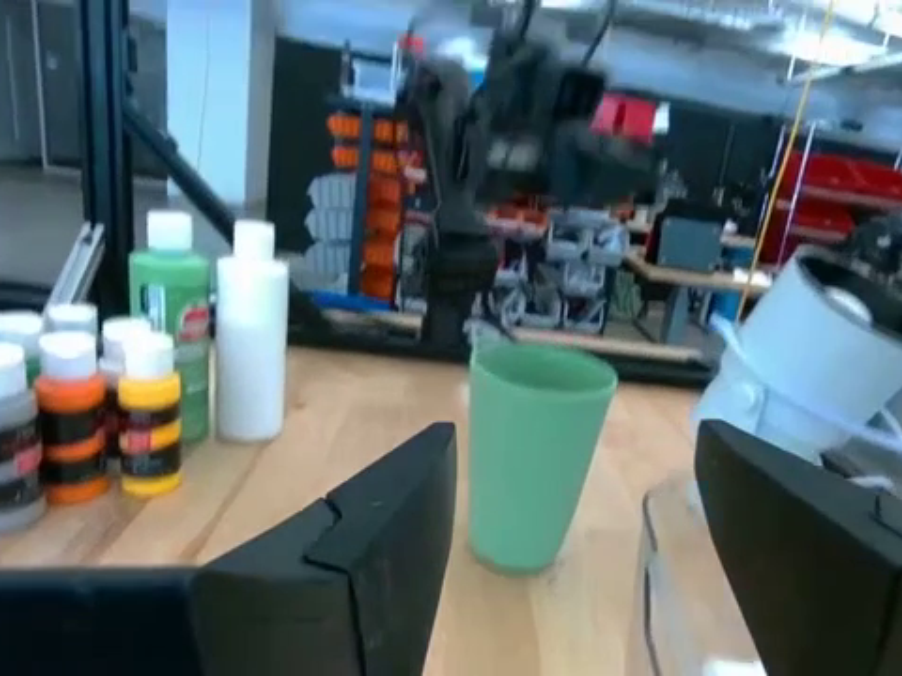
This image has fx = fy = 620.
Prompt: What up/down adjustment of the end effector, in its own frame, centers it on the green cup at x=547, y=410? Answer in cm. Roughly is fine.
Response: down: 9

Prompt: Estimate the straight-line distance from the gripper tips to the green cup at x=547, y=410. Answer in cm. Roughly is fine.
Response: 21

